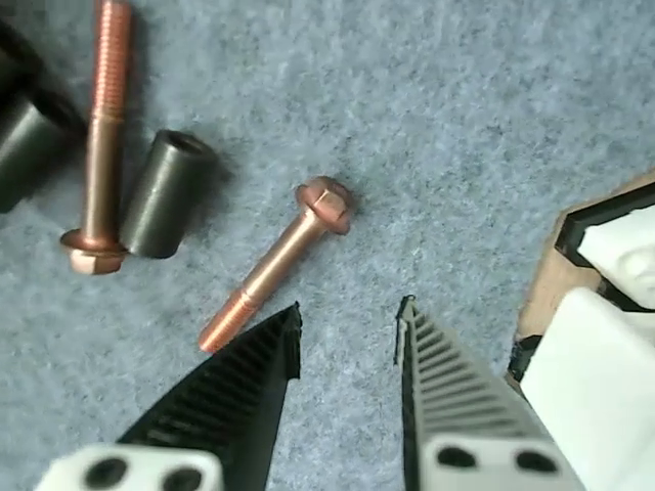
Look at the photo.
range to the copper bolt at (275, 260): 0.151 meters.
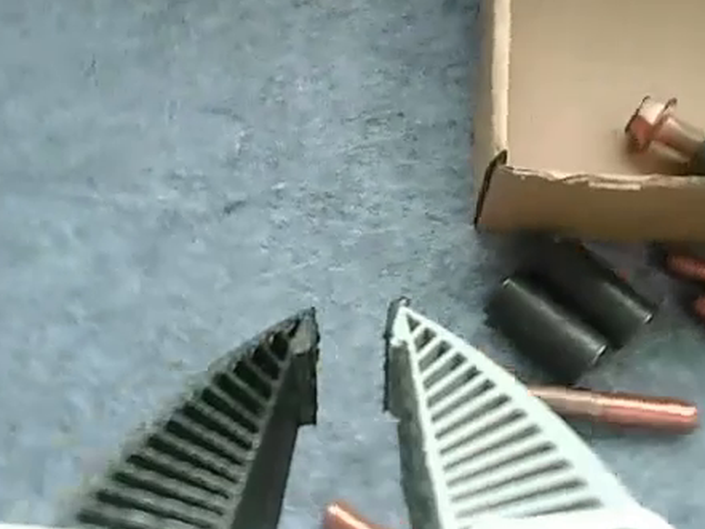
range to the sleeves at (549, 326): 0.209 meters.
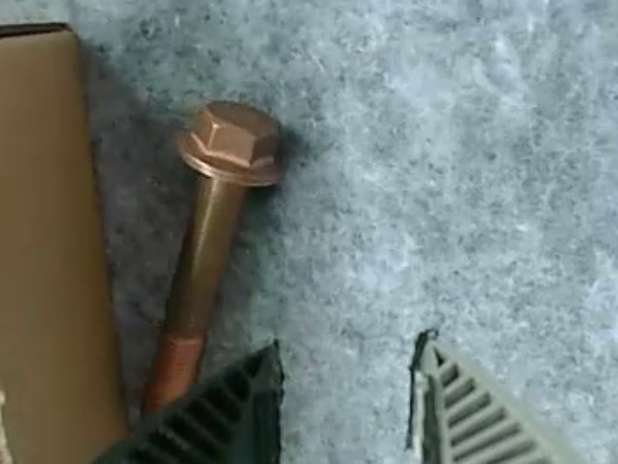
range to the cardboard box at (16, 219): 0.133 meters.
